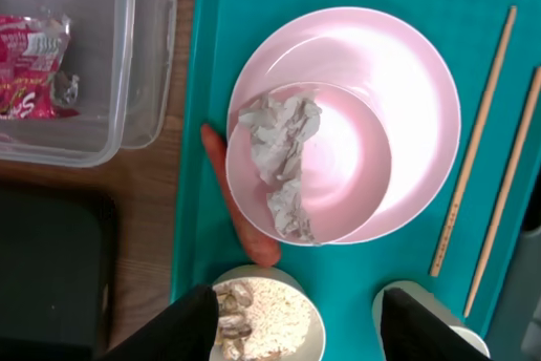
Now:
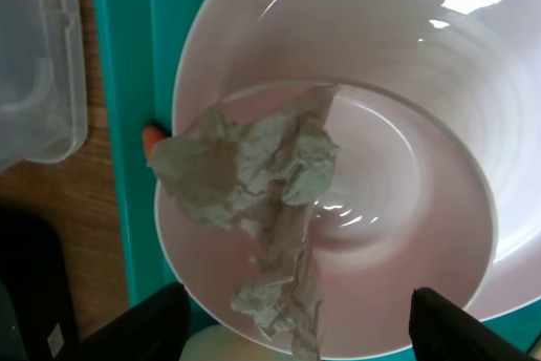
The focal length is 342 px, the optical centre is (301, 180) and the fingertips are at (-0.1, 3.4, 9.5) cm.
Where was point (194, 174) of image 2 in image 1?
[260, 122]
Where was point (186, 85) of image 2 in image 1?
[239, 91]
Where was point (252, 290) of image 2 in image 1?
[279, 194]
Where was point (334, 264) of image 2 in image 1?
[311, 206]
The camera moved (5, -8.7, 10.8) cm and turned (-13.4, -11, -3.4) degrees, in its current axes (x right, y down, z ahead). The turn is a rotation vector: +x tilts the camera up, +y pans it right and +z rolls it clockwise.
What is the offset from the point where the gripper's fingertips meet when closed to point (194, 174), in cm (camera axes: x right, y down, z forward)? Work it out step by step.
Match in image 1: (260, 122)
Lens distortion: small
Corrected for the turn = (260, 122) rotated by (13.4, 11, 3.4) degrees = (332, 34)
Shift in y = 34 − 174 = -140 px
Pixels from centre = 34 − 180 = -146 px
Depth = (focal length × move down − pixels from centre × move ahead) ÷ shift = (342 × (-8.7) − (-146) × 10.8) ÷ (-140) = (-2975.4 − (-1576.8)) ÷ (-140) = -1398.6 ÷ (-140) = 10.0 cm
Right of the camera = (x − centre x) × depth ÷ focal length = (194 − 301) × 10.0 ÷ 342 = -3.1 cm
Down from the camera = (y − centre y) × depth ÷ focal length = (174 − 180) × 10.0 ÷ 342 = -0.2 cm
Offset = (right, down, depth) − fingertips = (-3.1, -0.2, 10.0) − (-0.1, 3.4, 9.5) = (-3.0, -3.6, 0.5) cm
Between the fingers? no
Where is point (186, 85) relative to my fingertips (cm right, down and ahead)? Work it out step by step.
Match in image 1: (239, 91)
Lens distortion: small
Corrected for the turn = (239, 91) rotated by (13.4, 11, 3.4) degrees = (311, -2)
Shift in x = 311 − 186 = 125 px
Pixels from centre = 311 − 301 = 10 px
Depth = (focal length × move right − pixels from centre × move ahead) ÷ shift = (342 × 5 − 10 × 10.8) ÷ 125 = (1710 − 108) ÷ 125 = 1602 ÷ 125 = 12.8 cm
Right of the camera = (x − centre x) × depth ÷ focal length = (186 − 301) × 12.8 ÷ 342 = -4.3 cm
Down from the camera = (y − centre y) × depth ÷ focal length = (85 − 180) × 12.8 ÷ 342 = -3.6 cm
Offset = (right, down, depth) − fingertips = (-4.3, -3.6, 12.8) − (-0.1, 3.4, 9.5) = (-4.2, -7.0, 3.3) cm
Between the fingers? no
